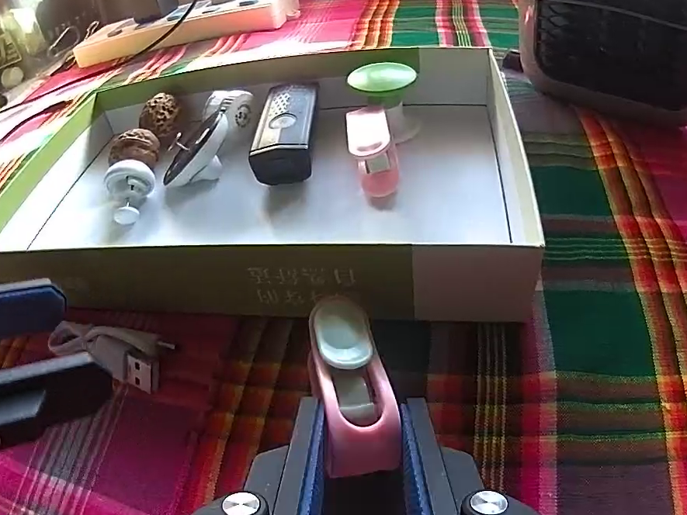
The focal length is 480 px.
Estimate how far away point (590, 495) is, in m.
0.110
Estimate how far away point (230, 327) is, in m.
0.163
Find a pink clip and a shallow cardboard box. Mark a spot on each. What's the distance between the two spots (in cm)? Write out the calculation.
Pink clip: at (350, 379), depth ≈ 12.0 cm
Shallow cardboard box: at (453, 250), depth ≈ 12.7 cm
Offset across the image ≈ 4.4 cm
Depth offset = 12.7 − 12.0 = 0.7 cm
Straight-line distance = √(offset across the image² + depth offset²) = √(4.4² + 0.7²) = 4.5 cm
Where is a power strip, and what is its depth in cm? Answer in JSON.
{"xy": [264, 8], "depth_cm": 36.6}
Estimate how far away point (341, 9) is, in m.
0.399
